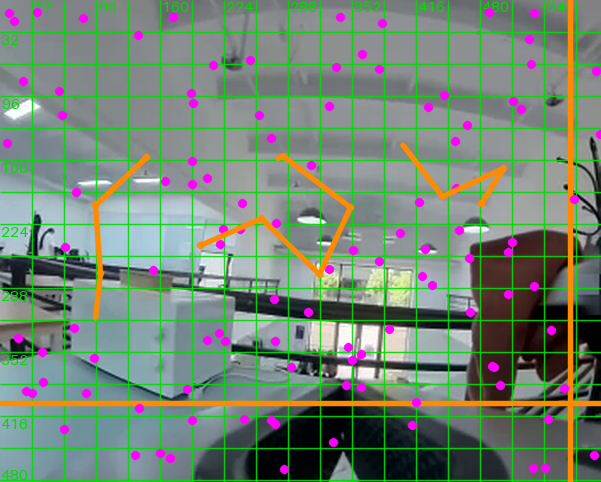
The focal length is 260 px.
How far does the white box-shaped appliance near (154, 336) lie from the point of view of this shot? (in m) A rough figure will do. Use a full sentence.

Along the camera's viewing axis, the white box-shaped appliance near (154, 336) is 0.6 metres out.

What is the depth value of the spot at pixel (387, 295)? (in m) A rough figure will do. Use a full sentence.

The distance between the camera and the spot at pixel (387, 295) comes out to 5.5 metres.

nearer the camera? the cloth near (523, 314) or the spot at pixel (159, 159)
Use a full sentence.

When the cloth near (523, 314) and the spot at pixel (159, 159) are compared by distance to the camera, the closer is the cloth near (523, 314).

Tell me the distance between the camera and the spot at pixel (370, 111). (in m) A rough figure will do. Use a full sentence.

From the lens, the spot at pixel (370, 111) is about 3.5 metres away.

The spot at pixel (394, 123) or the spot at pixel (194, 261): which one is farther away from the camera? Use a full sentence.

Of the spot at pixel (394, 123) and the spot at pixel (194, 261), the more remote from the camera is the spot at pixel (194, 261).

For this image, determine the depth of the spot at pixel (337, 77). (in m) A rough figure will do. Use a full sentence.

The distance from the camera to the spot at pixel (337, 77) is 3.1 metres.

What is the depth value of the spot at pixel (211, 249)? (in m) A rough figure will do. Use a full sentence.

The z-distance from the camera to the spot at pixel (211, 249) is 5.5 metres.

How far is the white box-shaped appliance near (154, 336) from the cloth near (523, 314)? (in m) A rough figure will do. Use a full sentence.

Taking depth into account, the white box-shaped appliance near (154, 336) and the cloth near (523, 314) are 0.7 metres apart.

